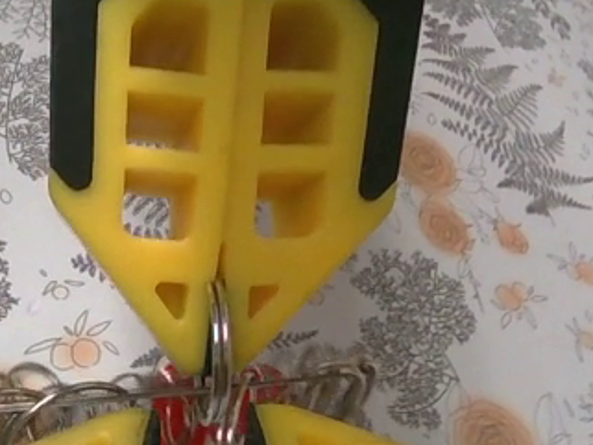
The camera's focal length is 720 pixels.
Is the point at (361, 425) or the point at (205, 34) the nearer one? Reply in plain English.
The point at (205, 34) is the nearer one.
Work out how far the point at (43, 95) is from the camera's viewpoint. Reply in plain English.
I'd estimate 30.1 centimetres.
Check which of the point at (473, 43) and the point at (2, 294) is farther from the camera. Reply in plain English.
The point at (473, 43) sits farther back.
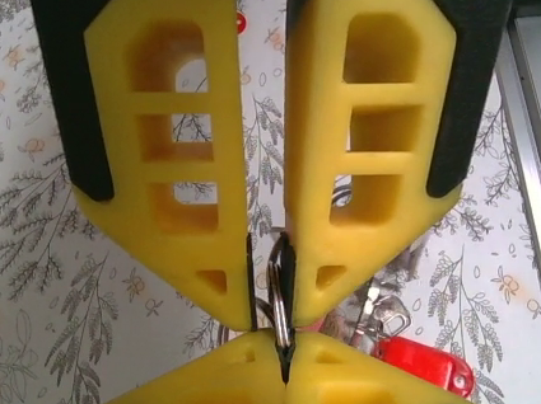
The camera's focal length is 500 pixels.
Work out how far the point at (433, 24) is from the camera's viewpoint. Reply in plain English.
I'd estimate 6.5 centimetres.
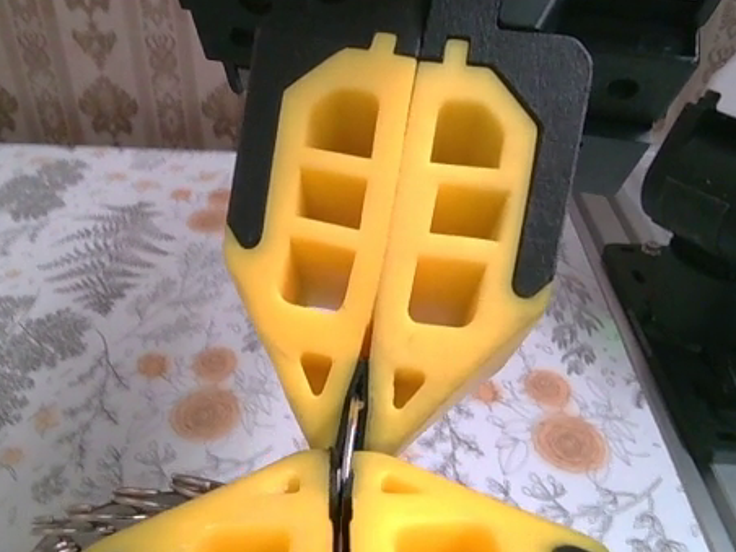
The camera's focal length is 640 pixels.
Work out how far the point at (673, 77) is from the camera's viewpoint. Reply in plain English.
I'd estimate 12.8 centimetres.
